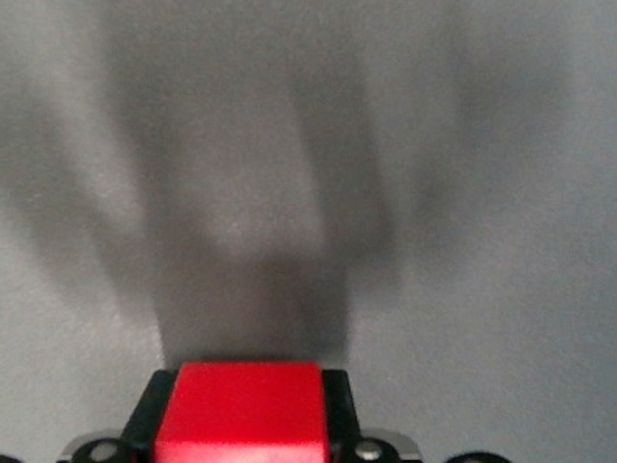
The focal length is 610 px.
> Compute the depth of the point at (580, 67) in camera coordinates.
14.5 cm.
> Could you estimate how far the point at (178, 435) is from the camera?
12.3 cm.
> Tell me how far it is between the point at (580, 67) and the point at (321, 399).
9.9 cm.
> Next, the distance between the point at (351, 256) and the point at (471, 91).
5.1 cm.
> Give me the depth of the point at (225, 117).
14.0 cm.
